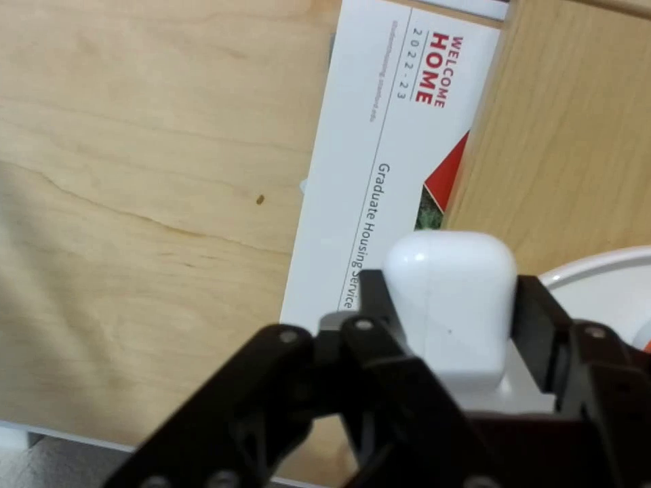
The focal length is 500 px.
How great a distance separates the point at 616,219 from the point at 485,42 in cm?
11.2

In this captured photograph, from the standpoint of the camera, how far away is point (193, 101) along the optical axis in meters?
0.286

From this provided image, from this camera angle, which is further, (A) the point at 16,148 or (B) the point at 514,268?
(A) the point at 16,148

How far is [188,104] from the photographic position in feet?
0.942

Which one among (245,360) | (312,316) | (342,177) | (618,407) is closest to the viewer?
(618,407)

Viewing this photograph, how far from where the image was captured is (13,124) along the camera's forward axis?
304 mm

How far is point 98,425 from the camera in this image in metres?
0.385

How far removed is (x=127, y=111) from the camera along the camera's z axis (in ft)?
0.962

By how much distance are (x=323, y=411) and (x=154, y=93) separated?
0.753 ft

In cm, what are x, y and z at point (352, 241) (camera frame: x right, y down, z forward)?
(1.7, -0.1, 30.2)

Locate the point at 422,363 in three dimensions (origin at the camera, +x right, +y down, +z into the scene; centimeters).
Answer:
(2.0, 2.4, 10.0)

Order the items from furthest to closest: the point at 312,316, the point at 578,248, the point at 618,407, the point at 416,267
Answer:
the point at 312,316, the point at 578,248, the point at 416,267, the point at 618,407

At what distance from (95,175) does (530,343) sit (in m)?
0.267

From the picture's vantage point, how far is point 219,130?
29.0 cm

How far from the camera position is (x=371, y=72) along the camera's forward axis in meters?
0.264

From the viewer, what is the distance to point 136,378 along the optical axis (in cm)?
36.4

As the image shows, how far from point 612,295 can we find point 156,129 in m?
0.267

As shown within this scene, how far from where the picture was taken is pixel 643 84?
0.217 meters

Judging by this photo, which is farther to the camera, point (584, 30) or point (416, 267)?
point (584, 30)

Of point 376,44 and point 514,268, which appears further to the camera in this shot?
point 376,44

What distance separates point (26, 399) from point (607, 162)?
1.360 ft

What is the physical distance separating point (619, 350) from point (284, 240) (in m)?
0.219

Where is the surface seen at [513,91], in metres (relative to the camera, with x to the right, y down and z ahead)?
(0.088, -0.071, 0.227)
